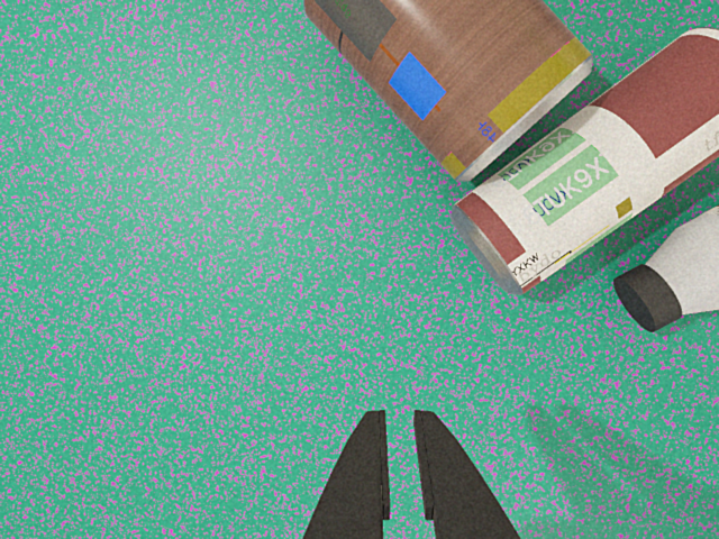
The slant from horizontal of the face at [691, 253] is 48 degrees.
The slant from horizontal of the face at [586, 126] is 49 degrees.
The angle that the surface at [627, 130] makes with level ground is 20 degrees.
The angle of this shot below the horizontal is 83 degrees.
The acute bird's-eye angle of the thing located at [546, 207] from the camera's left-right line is 37 degrees.
